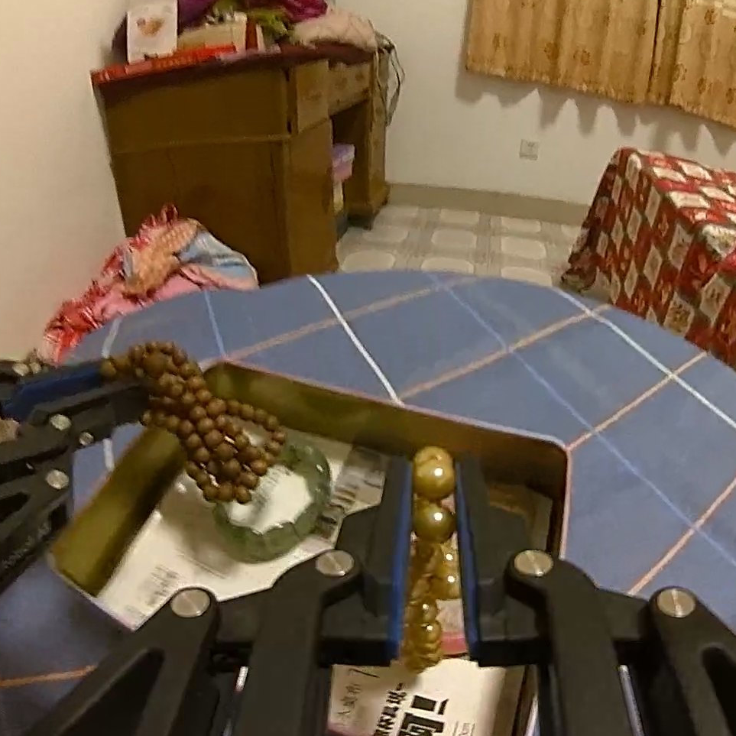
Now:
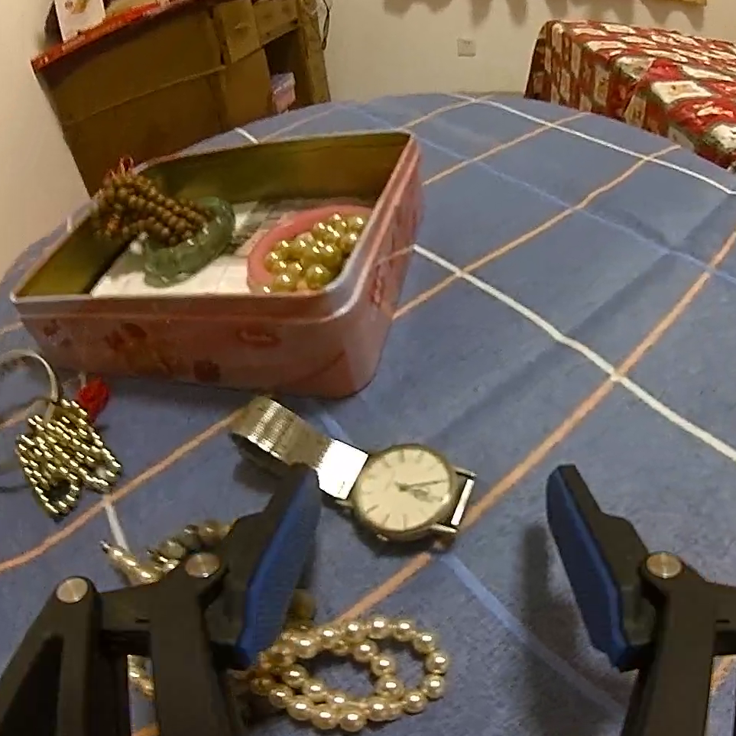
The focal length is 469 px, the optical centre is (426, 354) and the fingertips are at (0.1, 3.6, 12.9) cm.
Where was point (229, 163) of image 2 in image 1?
[326, 387]
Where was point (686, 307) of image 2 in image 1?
out of view
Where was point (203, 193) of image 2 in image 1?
[278, 404]
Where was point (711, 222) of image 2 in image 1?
out of view
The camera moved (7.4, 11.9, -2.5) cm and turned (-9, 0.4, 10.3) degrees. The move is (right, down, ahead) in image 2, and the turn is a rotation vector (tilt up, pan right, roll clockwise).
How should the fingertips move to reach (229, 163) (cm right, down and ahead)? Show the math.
Same point in image 1: (326, 387)
Lens distortion: too large to triangulate
Estimated depth ≈ 26.6 cm
Right of the camera ≈ -12.7 cm
Down from the camera ≈ -12.3 cm
Offset = (right, down, depth) - fingertips = (-12.7, -12.3, 26.6) - (0.1, 3.6, 12.9) = (-12.8, -15.9, 13.7) cm
Between the fingers? no
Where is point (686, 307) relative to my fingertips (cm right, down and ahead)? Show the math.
Same point in image 1: out of view, so can't triangulate
Estimated depth ≈ 18.5 cm
Right of the camera ≈ 11.6 cm
Down from the camera ≈ -2.1 cm
Offset = (right, down, depth) - fingertips = (11.6, -2.1, 18.5) - (0.1, 3.6, 12.9) = (11.5, -5.7, 5.6) cm
Between the fingers? no
